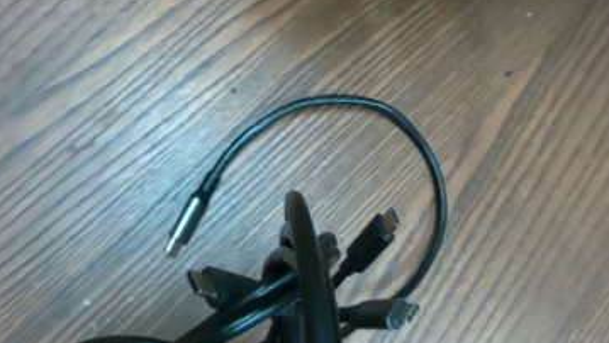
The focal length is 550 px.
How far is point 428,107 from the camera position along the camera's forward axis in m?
0.301

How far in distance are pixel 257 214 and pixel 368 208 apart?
0.057 metres

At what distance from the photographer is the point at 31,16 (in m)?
0.270

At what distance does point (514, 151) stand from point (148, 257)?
8.01 inches

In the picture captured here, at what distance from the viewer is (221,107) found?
0.914ft

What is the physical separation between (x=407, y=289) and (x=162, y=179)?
0.436 ft

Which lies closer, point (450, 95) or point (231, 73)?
point (231, 73)

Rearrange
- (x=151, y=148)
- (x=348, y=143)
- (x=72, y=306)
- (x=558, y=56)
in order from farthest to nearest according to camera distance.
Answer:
(x=558, y=56) → (x=348, y=143) → (x=151, y=148) → (x=72, y=306)

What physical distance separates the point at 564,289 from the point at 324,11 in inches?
7.93

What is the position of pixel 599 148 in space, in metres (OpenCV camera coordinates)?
(0.175, -0.014, 0.318)

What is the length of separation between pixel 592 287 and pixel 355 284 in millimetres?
141

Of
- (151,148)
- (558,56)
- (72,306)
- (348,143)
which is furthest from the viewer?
(558,56)

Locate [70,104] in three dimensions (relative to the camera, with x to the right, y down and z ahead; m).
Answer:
(-0.108, -0.030, 0.265)

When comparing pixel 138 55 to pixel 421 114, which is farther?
pixel 421 114

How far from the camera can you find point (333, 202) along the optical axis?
0.917ft

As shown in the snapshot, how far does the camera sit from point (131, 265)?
25.5cm

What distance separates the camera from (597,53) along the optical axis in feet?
1.089

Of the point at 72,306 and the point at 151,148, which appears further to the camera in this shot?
the point at 151,148

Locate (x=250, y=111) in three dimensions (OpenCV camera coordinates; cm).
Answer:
(-2.7, -3.0, 28.1)

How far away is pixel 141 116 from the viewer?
27.0cm

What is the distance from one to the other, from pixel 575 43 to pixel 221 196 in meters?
0.231

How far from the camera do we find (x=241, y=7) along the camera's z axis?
29.1 centimetres

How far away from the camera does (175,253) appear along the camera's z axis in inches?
10.22
